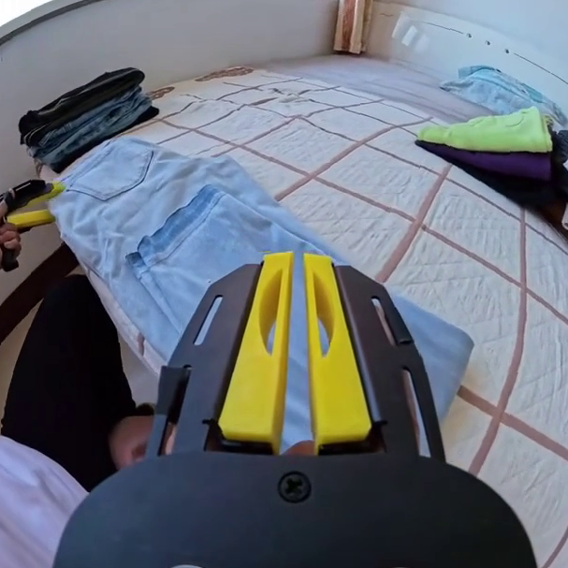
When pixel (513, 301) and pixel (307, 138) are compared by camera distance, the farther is pixel (307, 138).
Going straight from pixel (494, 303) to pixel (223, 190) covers 0.393 meters.
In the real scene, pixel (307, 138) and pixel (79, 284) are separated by 0.562 meters, point to point.
